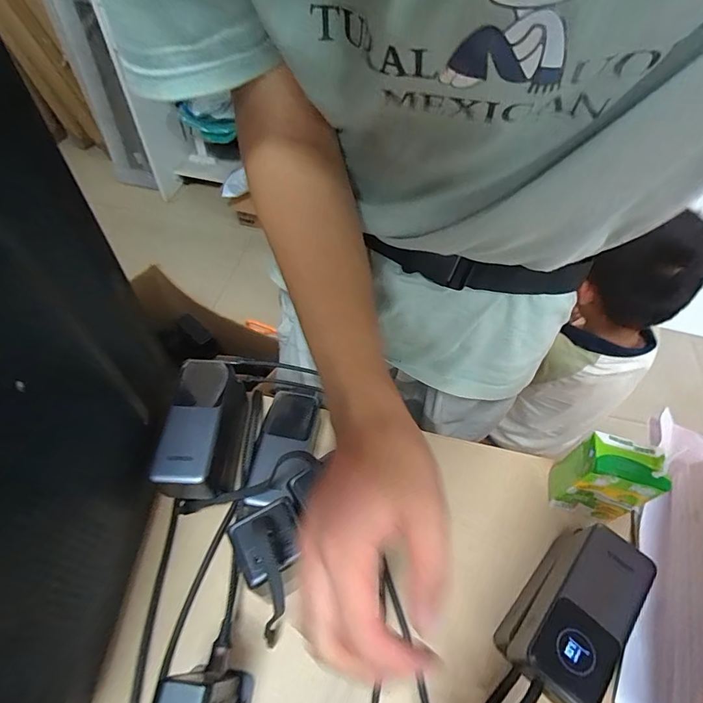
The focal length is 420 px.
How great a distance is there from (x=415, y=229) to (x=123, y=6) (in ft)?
0.725

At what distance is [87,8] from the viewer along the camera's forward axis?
137.8 cm

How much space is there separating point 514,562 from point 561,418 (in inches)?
21.71

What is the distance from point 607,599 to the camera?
32.4cm

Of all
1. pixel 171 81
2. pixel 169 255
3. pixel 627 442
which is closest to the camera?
pixel 171 81

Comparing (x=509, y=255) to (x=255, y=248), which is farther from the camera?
(x=255, y=248)

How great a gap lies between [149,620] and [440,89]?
47.7 centimetres

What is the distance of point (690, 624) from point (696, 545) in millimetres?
70

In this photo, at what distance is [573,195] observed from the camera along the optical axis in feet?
0.781

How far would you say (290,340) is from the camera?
527 millimetres

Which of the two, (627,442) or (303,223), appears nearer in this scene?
(303,223)

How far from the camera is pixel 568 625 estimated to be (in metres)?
0.314

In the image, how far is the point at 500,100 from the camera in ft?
0.657

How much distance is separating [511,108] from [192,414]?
34.8 centimetres

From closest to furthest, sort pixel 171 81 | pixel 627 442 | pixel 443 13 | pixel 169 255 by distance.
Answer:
pixel 443 13 → pixel 171 81 → pixel 627 442 → pixel 169 255

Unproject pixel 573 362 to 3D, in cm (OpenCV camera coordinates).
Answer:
(41.3, 2.0, 78.2)

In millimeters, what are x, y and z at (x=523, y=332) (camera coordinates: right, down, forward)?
(172, -19, 421)

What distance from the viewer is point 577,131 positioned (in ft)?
0.703

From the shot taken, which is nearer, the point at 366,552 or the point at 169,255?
the point at 366,552

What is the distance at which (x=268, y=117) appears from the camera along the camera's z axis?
284mm

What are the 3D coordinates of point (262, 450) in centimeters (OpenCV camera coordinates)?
(-9.3, 10.4, 44.3)

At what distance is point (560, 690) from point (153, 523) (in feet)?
1.249

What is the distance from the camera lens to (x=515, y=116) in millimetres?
209
